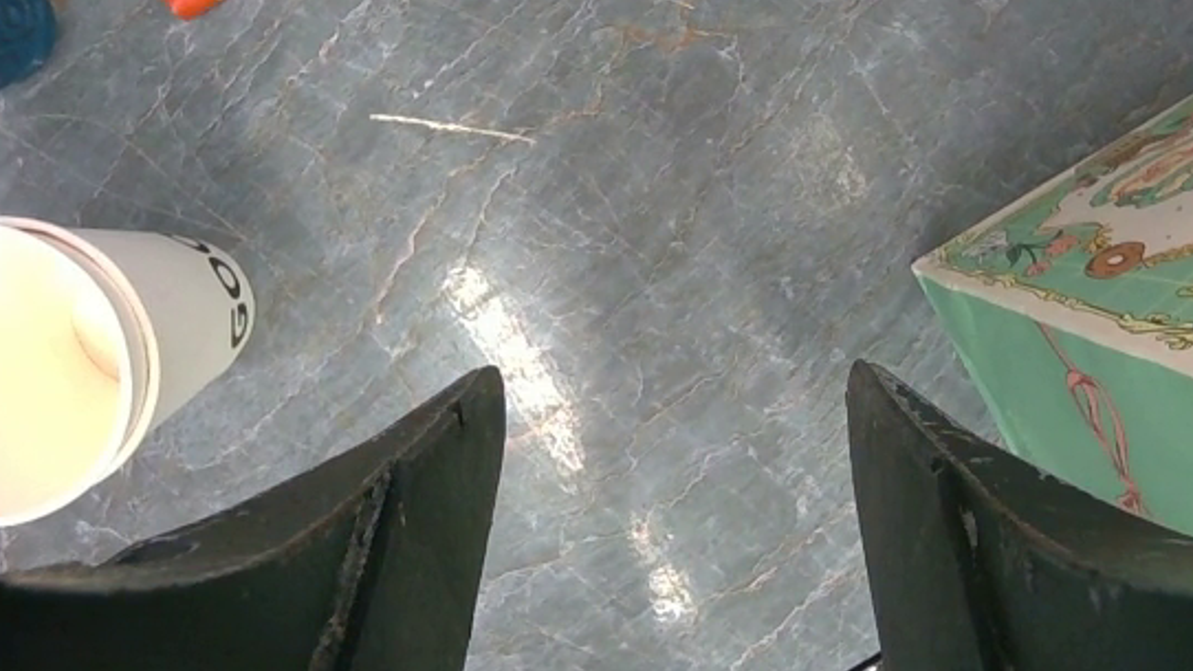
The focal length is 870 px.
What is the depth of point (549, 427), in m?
0.387
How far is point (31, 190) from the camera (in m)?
0.355
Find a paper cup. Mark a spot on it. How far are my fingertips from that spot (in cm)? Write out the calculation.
Where the fingertips would meet: pixel (674, 381), depth ~ 14.9 cm
Paper cup: pixel (23, 441), depth ~ 24.6 cm
Forward = object depth - fingertip depth = 24.6 - 14.9 = 9.7 cm
Right of the fingertips ~ -18.9 cm
Down from the fingertips ~ 3.0 cm
Distance = sqrt(forward**2 + right**2 + down**2) = sqrt(9.7**2 + (-18.9)**2 + 3.0**2) = 21.5 cm
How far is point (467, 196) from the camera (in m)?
0.372
